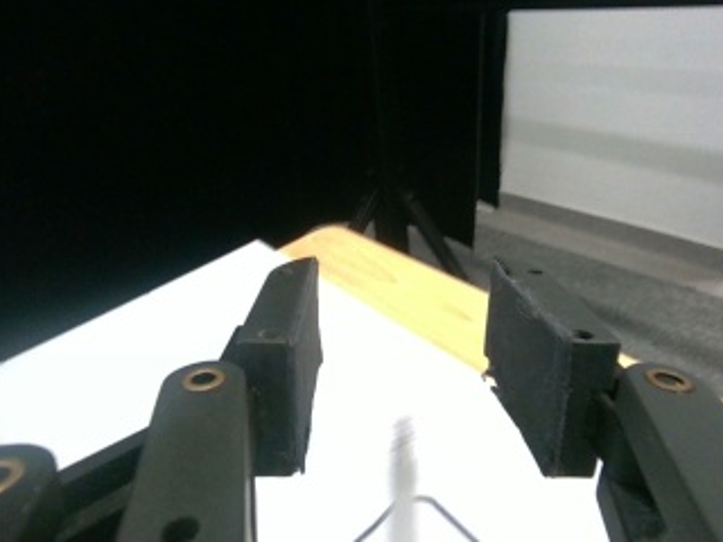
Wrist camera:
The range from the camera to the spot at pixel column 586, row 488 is 251 millimeters.
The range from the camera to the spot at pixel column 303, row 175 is 1129 millimeters.
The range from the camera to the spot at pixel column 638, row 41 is 1258 millimeters.
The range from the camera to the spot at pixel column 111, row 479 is 62 millimeters.
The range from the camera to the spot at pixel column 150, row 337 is 398 millimeters.
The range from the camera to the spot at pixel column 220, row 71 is 893 millimeters.
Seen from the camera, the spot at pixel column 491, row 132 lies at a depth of 1688 millimeters.
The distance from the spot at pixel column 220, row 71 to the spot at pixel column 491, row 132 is 1069 millimeters.
